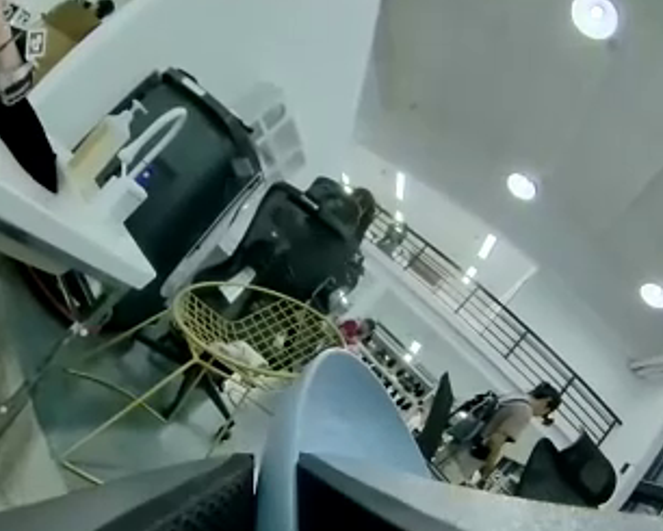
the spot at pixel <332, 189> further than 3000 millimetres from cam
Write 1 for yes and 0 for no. 0
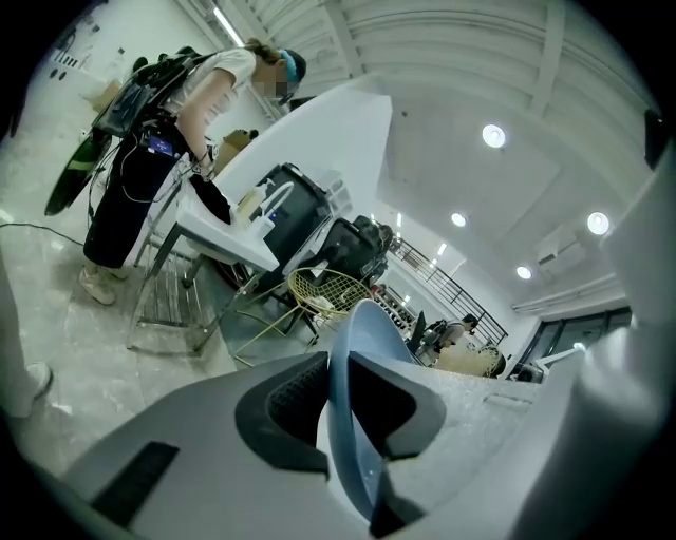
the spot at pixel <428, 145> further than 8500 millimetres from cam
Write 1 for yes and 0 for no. 0
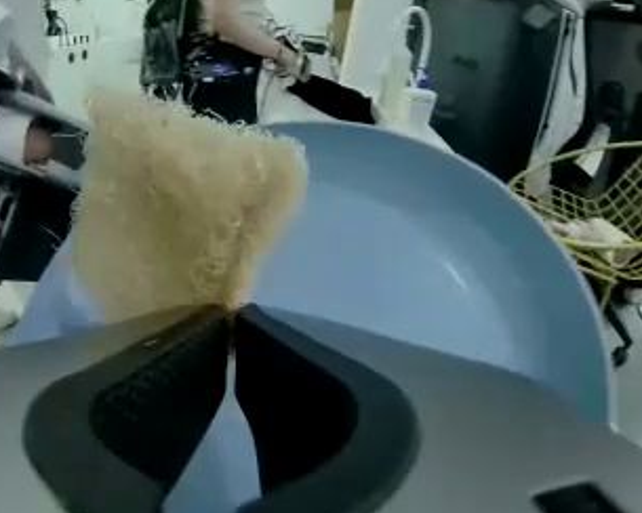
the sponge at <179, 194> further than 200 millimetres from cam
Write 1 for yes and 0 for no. 0
